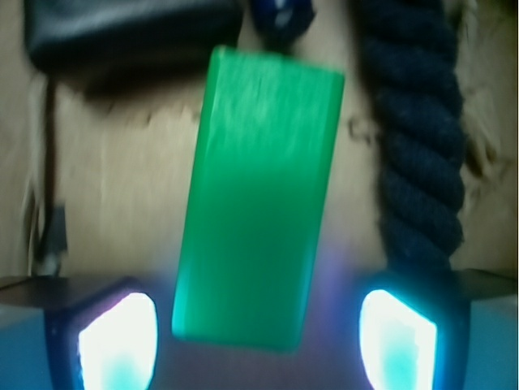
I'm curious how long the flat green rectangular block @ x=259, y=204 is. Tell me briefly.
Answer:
Somewhere around 0.060 meters.
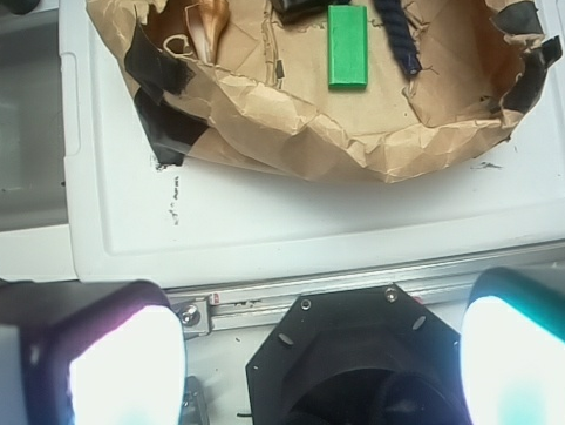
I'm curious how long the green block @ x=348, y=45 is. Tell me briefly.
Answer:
Somewhere around 0.063 meters.
